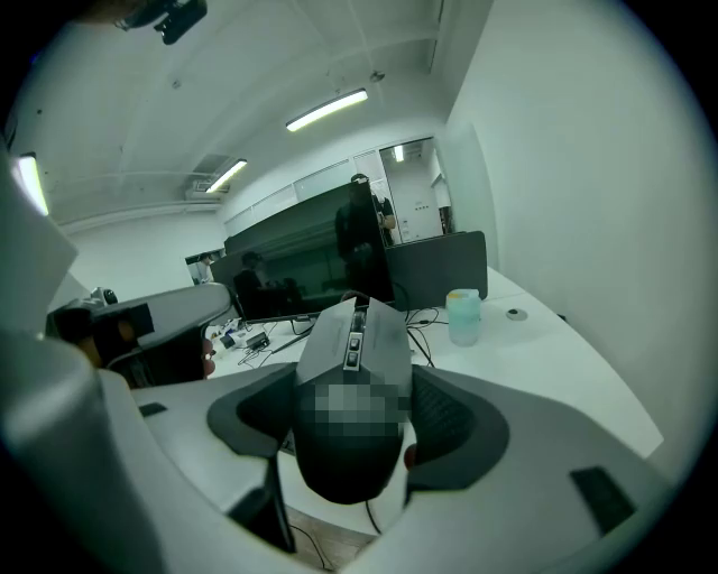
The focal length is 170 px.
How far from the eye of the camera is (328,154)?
246.2cm

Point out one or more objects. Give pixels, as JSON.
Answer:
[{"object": "mouse", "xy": [356, 336]}]

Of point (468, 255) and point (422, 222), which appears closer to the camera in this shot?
point (468, 255)

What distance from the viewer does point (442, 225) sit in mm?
2628

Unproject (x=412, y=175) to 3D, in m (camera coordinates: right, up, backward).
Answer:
(0.869, 1.781, -2.426)

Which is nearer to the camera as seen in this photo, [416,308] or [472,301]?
[472,301]

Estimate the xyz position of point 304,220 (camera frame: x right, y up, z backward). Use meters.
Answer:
(-0.160, 0.189, -0.469)

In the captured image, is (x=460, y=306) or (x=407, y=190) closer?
(x=460, y=306)

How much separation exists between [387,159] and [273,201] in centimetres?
232.8

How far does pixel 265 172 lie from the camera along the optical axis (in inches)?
110.75

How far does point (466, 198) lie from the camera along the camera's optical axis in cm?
210.0

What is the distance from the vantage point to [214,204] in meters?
3.17

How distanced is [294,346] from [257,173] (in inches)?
153.51

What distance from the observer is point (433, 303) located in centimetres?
56.5

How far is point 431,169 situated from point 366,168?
1.06 metres

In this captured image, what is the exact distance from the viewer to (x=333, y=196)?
43.3 cm

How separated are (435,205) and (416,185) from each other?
45.9cm

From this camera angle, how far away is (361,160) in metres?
2.40
